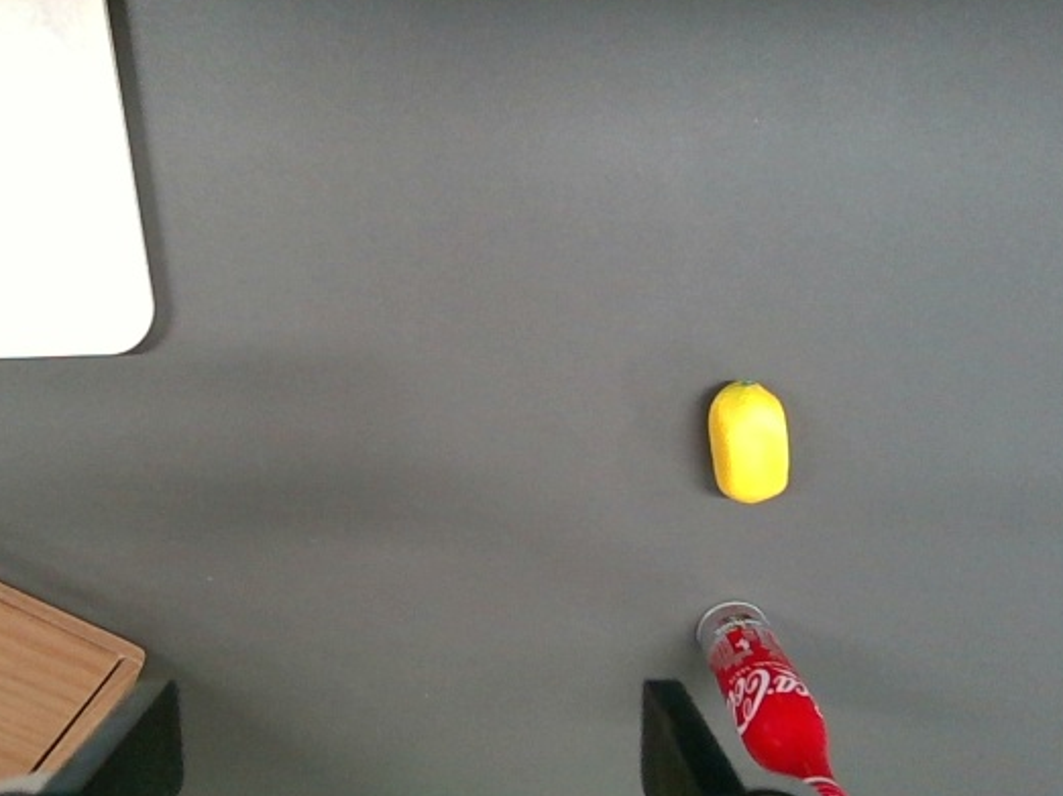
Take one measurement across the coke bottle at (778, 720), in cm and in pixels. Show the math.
Actual size: about 5.1 cm
Opposite edges: (741, 740), (815, 702)
Size in the image = sqrt((815 - 741)^2 + (740 - 702)^2) = 83 px
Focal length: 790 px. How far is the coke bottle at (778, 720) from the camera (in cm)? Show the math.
Distance from the camera = focal length * actual size / size in the image = 790 * 5.1 / 83 = 48.5 cm
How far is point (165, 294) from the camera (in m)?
0.522
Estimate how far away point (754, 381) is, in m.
0.525
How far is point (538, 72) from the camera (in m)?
0.473
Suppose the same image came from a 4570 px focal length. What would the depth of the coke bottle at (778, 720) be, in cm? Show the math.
Distance from the camera = focal length * actual size / size in the image = 4570 * 5.1 / 83 = 280.8 cm
